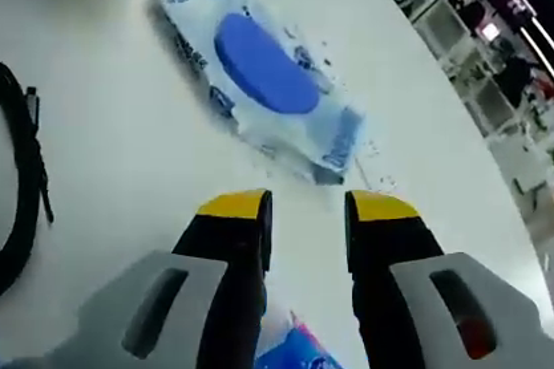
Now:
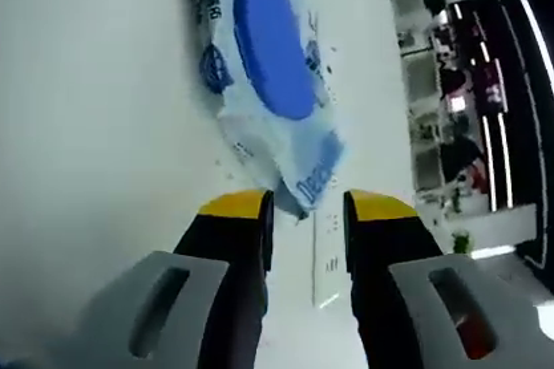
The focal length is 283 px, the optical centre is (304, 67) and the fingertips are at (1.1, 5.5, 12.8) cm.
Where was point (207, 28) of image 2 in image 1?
[204, 76]
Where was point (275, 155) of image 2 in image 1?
[293, 143]
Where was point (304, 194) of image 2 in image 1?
[332, 162]
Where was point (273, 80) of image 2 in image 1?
[271, 91]
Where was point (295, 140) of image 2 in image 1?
[309, 127]
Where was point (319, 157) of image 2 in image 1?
[338, 130]
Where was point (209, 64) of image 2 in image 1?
[216, 100]
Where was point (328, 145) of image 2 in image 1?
[346, 119]
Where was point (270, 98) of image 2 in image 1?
[275, 105]
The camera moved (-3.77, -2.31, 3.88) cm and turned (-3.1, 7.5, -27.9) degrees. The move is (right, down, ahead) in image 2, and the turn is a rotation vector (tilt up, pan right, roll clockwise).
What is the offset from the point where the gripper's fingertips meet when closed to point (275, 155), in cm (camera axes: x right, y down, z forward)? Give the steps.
Same point in image 1: (293, 143)
Lens distortion: small
With the camera's turn undone = (293, 143) rotated by (3.1, -7.5, 27.9) degrees = (226, 106)
Parallax in x = 226 - 275 = -49 px
Pixels from centre = 226 - 304 = -78 px
Depth = (focal length * move right - pixels from centre * move ahead) / parallax = (283 * (-3.77) - (-78) * 3.88) / (-49) = (-1066.91 - (-302.64)) / (-49) = -764.27 / (-49) = 15.6 cm
Right of the camera ~ -1.7 cm
Down from the camera ~ 5.1 cm
Offset = (right, down, depth) - fingertips = (-1.7, 5.1, 15.6) - (1.1, 5.5, 12.8) = (-2.8, -0.4, 2.8) cm
Between the fingers? no
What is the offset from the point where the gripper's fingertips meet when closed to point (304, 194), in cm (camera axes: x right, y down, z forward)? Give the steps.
Same point in image 1: (332, 162)
Lens distortion: too large to triangulate
Depth by eye ~ 16.1 cm
Right of the camera ~ 0.0 cm
Down from the camera ~ 7.8 cm
Offset = (right, down, depth) - fingertips = (0.0, 7.8, 16.1) - (1.1, 5.5, 12.8) = (-1.1, 2.3, 3.3) cm
Between the fingers? no
